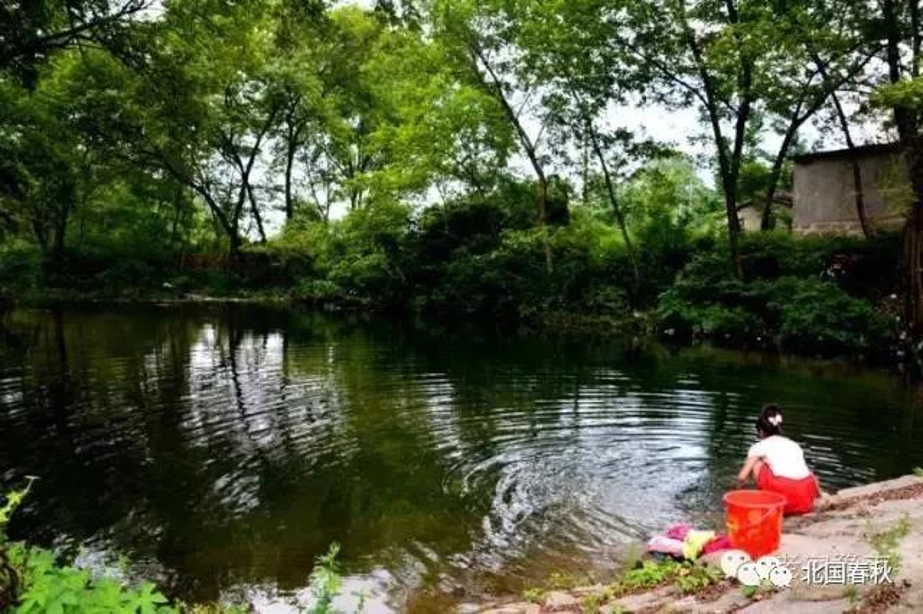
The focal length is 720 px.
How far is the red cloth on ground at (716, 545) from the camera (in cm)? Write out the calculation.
Endpoints: (699, 553), (733, 544)
True size ≈ 28.3 cm
Size in pixels = sqrt((733 - 699)^2 + (553 - 544)^2) = 35 px
Distance = focal length * true size / size in pixels = 720 * 28.3 / 35 = 582.2 cm
